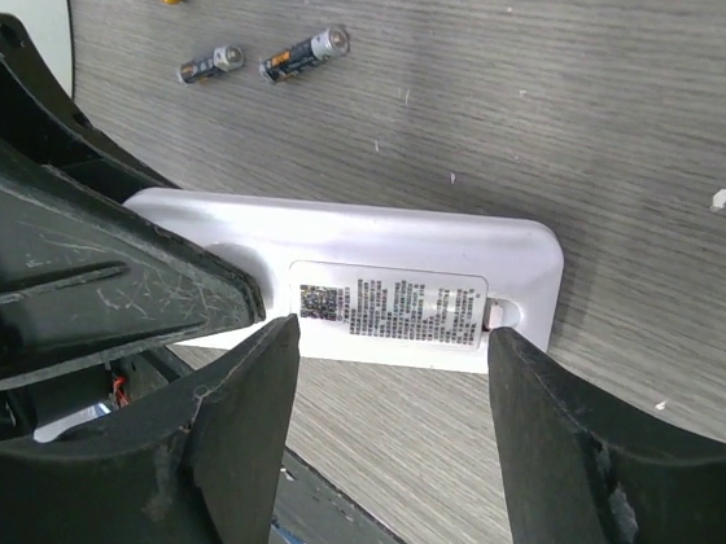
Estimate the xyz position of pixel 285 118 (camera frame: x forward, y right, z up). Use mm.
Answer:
(236, -32, 64)

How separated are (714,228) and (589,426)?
3.44 inches

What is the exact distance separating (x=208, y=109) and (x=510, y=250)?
185 millimetres

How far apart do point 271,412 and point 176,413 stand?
3.7 centimetres

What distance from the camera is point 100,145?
0.608ft

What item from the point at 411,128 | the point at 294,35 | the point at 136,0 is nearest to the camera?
the point at 411,128

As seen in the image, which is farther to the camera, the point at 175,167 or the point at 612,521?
the point at 175,167

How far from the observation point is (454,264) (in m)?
0.148

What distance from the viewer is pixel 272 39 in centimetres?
22.9

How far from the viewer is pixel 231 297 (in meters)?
0.154

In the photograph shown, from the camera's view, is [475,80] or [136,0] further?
[136,0]

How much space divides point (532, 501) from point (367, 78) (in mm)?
154

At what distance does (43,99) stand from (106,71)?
168 mm

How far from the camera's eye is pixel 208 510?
82mm

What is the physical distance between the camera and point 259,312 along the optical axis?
6.26 inches

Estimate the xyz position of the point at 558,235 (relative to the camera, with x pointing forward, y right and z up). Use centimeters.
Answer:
(16.5, 5.9, 1.1)

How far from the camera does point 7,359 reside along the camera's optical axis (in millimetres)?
163

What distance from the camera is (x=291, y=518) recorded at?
1.064 ft

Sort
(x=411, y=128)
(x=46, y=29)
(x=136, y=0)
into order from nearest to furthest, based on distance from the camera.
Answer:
(x=411, y=128), (x=136, y=0), (x=46, y=29)

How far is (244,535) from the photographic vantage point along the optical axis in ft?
0.335

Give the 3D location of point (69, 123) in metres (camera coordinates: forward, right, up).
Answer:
(0.184, -0.093, 0.047)

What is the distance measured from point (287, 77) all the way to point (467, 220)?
0.366 feet

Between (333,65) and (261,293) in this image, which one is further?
(333,65)
